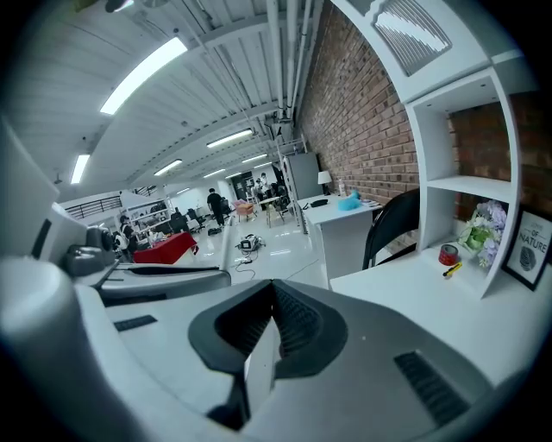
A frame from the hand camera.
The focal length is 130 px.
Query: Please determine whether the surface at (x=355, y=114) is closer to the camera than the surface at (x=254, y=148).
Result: yes
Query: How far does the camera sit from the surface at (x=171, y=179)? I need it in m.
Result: ~3.79 metres
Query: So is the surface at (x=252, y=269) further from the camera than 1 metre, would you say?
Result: yes
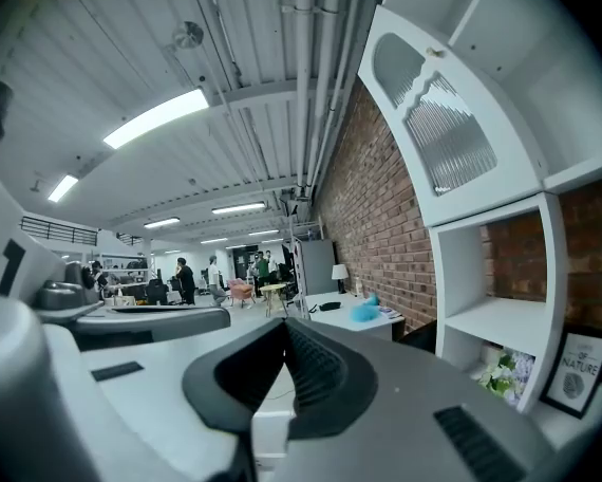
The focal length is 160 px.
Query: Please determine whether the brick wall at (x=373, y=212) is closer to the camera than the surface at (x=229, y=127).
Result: yes
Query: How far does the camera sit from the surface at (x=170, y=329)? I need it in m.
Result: ~0.07 metres
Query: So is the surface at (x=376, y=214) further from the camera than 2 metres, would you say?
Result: no
